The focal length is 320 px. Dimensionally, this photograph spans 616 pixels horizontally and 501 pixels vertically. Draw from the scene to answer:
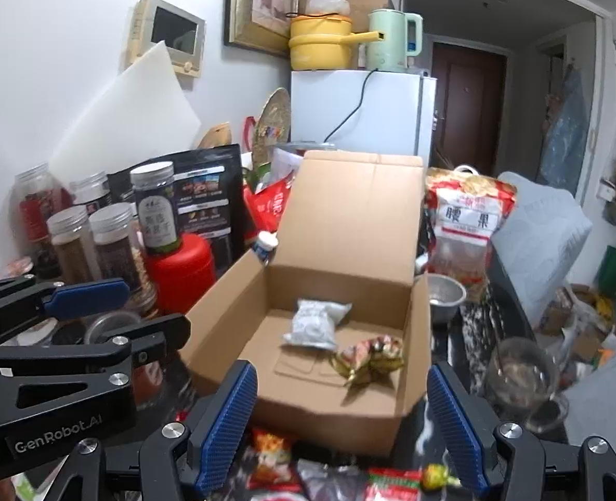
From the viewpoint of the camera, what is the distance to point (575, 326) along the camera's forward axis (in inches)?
47.14

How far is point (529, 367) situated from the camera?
273 mm

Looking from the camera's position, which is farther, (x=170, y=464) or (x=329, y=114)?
(x=329, y=114)

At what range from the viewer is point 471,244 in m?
0.508

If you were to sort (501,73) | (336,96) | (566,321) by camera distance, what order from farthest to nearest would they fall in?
(501,73) > (566,321) > (336,96)

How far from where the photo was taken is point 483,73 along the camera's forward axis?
2894 millimetres

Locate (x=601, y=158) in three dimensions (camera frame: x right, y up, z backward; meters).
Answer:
(1.673, 0.599, -1.221)

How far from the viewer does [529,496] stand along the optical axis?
0.141 feet

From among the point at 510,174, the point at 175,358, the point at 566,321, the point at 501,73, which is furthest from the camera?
the point at 501,73

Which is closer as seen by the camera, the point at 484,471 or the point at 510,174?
the point at 484,471

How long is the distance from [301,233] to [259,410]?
297 millimetres

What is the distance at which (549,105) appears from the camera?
1669mm

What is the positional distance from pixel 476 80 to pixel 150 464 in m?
4.063

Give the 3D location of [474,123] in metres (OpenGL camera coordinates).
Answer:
(1.910, 1.550, -3.203)

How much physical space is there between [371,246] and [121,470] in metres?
0.458

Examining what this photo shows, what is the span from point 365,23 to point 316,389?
3.878 feet

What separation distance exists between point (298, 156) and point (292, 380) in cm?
46.7

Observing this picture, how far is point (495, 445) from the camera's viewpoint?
6.3cm

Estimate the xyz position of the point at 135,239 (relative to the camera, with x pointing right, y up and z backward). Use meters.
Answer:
(-0.215, 0.018, -0.360)

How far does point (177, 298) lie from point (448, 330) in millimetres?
428

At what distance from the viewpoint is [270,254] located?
20.27 inches

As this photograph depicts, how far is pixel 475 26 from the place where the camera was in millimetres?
2264

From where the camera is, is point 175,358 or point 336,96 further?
point 336,96
